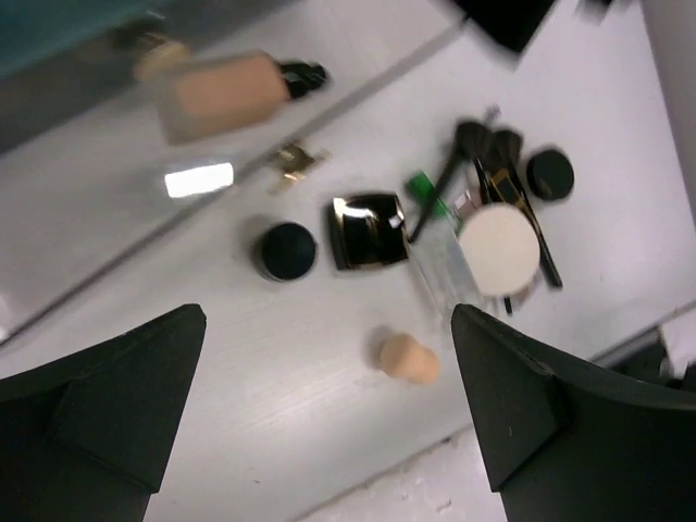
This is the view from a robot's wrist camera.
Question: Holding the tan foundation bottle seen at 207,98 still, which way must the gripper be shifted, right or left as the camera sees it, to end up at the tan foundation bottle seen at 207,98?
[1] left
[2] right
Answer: [1] left

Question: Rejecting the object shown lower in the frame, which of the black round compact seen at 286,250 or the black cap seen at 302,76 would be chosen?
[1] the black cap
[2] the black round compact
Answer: [1] the black cap

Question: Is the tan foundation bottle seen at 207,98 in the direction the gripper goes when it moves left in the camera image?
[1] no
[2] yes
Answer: [2] yes

